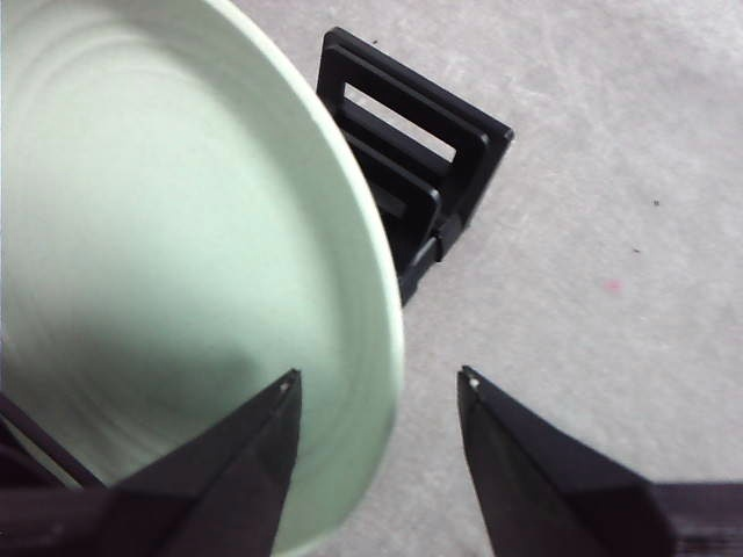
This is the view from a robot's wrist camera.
> How far from the tips of my gripper is the plate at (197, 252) (meters)? Reply in plain English.
0.072 m away.
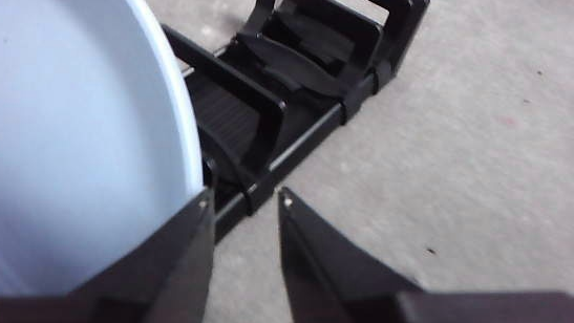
> How far from the tips of my gripper is the plate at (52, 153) (meters)? Reply in plain English.
0.105 m away.
